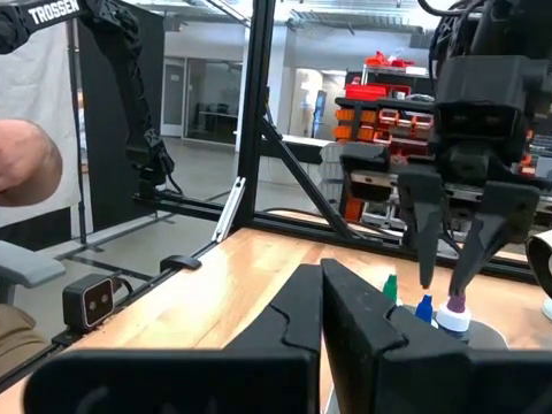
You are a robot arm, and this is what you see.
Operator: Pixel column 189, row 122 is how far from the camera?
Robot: The depth is 502.4 centimeters.
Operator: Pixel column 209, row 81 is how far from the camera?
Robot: The depth is 488.4 centimeters.
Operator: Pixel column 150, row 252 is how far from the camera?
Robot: The depth is 266.4 centimeters.
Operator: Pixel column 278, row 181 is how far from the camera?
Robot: The depth is 331.9 centimeters.
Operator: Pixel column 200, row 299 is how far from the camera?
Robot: The depth is 49.5 centimeters.
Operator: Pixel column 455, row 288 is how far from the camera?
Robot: The depth is 21.6 centimeters.
